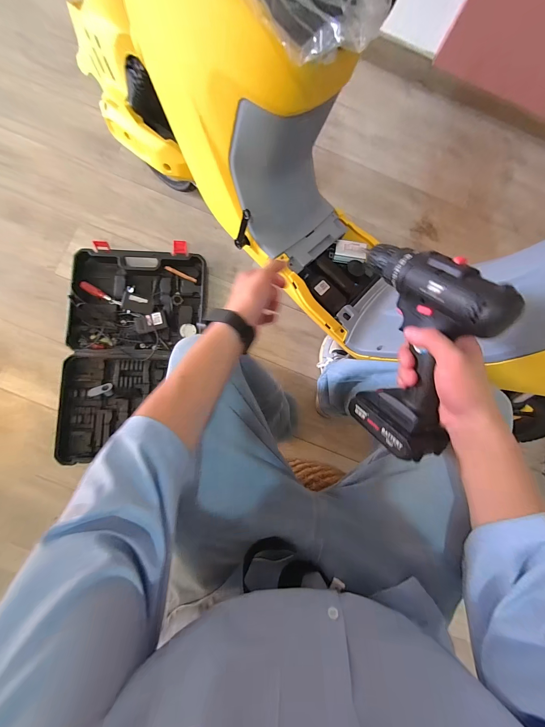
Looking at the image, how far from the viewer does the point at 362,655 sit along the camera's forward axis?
0.28m

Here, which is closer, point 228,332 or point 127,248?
point 228,332

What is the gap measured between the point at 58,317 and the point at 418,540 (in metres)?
1.09

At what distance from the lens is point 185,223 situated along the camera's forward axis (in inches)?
35.40

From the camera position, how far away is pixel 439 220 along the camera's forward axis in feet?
3.22

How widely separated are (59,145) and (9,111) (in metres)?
0.22

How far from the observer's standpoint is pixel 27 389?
0.81m

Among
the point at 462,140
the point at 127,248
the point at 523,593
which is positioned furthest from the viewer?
the point at 462,140

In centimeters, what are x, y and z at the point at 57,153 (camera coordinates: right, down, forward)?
(-73.2, -71.4, 92.9)

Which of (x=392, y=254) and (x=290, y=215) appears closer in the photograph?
(x=392, y=254)

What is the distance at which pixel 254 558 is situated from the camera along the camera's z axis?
1.261 ft

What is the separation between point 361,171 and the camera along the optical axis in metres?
0.93

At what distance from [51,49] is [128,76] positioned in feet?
2.31

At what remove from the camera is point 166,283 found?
0.88 metres

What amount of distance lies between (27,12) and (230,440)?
163.9 centimetres

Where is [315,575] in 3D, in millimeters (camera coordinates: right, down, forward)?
(59, 289, 374)

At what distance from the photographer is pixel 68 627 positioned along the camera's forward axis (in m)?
0.19

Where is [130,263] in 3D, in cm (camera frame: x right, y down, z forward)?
(-45.5, -32.2, 87.5)

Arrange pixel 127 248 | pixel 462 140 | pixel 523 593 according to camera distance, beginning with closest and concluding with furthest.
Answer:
1. pixel 523 593
2. pixel 127 248
3. pixel 462 140

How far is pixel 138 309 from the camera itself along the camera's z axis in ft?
2.85

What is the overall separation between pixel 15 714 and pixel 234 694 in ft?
0.47

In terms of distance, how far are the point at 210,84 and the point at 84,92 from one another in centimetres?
85.1

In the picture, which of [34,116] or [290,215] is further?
[34,116]
